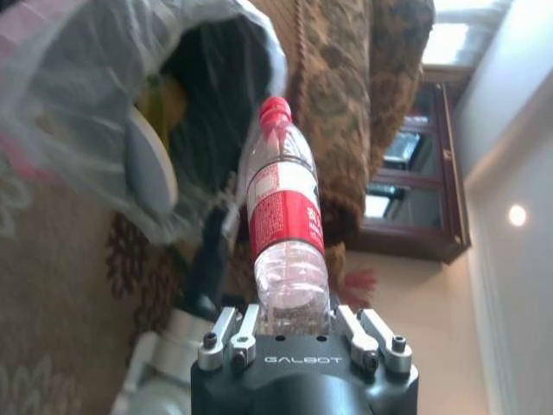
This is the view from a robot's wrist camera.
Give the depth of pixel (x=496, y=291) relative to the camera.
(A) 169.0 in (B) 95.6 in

(B)

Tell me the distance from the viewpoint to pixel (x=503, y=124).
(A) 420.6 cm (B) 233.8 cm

(B)

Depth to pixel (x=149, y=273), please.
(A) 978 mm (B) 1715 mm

(A)

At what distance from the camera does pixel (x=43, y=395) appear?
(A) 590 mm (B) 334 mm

(A)

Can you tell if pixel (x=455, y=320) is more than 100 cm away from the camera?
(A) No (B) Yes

(B)

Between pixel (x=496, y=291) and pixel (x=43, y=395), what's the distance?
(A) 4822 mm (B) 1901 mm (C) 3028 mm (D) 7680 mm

(C)

